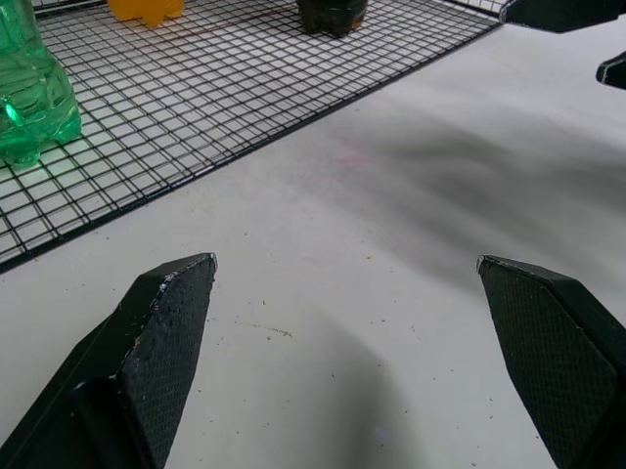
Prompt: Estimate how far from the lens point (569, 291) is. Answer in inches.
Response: about 2.9 in

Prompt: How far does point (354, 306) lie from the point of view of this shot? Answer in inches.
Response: about 5.6 in

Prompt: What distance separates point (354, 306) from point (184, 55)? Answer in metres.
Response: about 0.236 m

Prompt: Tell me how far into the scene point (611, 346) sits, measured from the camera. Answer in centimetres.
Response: about 6.0 cm

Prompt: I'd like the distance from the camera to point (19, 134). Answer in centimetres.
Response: about 17.4 cm

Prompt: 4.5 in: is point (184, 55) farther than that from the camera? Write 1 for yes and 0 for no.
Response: 1

